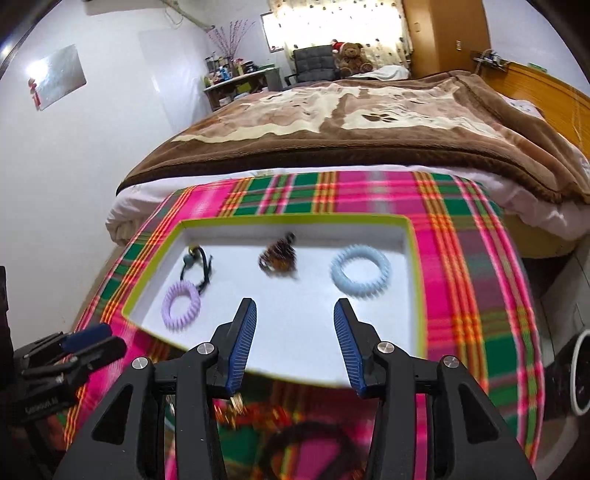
What distance is the spot at 286,242 from the camera at?
Answer: ~0.215 m
Guess how far the spot at 283,374 is from the lens.
Answer: ~0.155 m
At what distance from the camera does the spot at 361,219 appear?
Answer: ~0.212 m
For my depth test, please say which of the spot at 125,261 and the spot at 329,220 is the farther object.
Answer: the spot at 125,261
What's the distance between the spot at 125,261 and the spot at 329,220?
Answer: ~0.325 m
